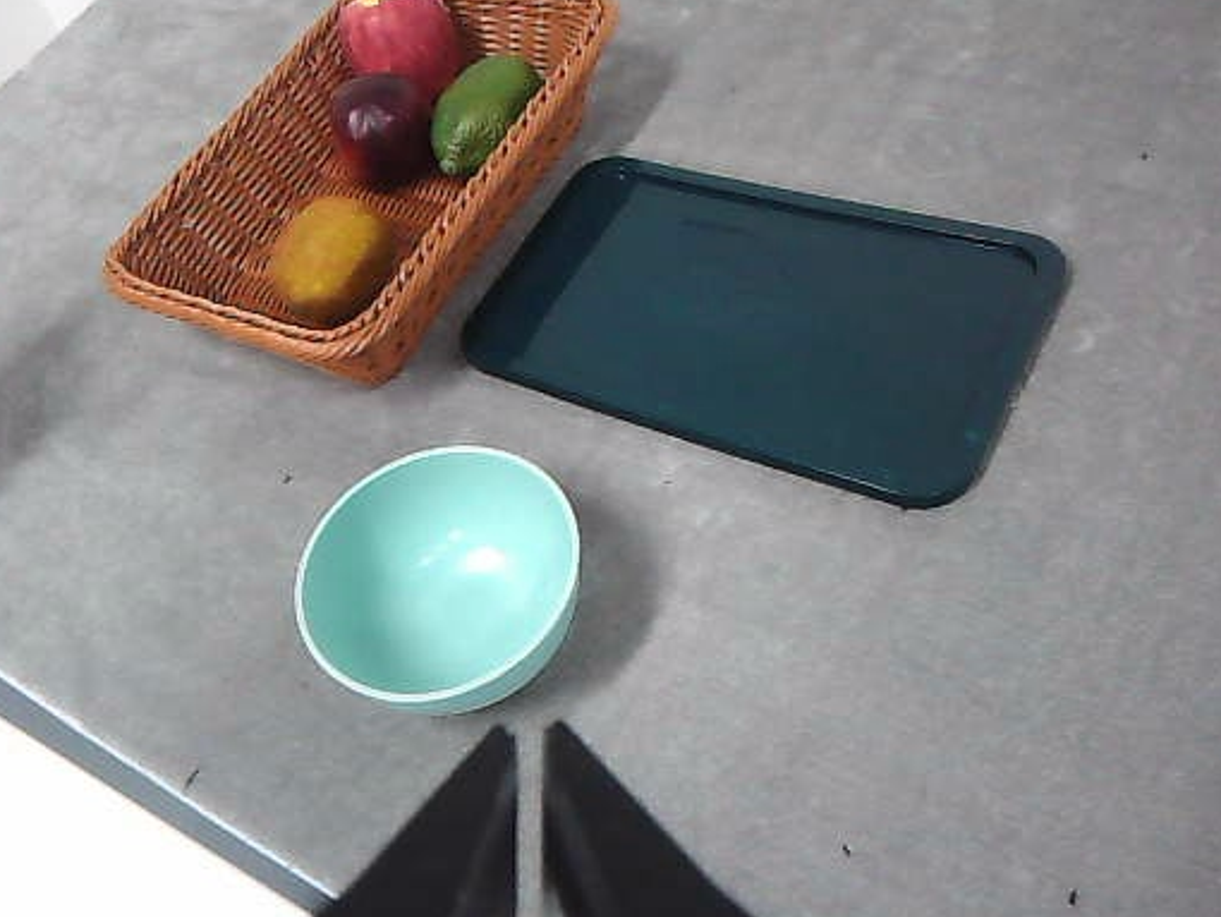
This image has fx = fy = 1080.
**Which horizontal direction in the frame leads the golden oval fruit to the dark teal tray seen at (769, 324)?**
right

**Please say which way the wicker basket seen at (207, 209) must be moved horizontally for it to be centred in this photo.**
right

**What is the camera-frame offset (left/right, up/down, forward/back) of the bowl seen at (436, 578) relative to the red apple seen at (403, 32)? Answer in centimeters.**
right: 3.1cm; down: 30.7cm; back: 14.6cm

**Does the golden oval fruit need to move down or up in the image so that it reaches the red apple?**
up

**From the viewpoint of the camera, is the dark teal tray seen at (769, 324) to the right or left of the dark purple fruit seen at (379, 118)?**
right

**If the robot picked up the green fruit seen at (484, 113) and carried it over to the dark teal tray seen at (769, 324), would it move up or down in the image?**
down

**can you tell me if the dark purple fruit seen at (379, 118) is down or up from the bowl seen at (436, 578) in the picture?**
up

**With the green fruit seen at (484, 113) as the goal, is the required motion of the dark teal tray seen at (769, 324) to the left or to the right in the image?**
left

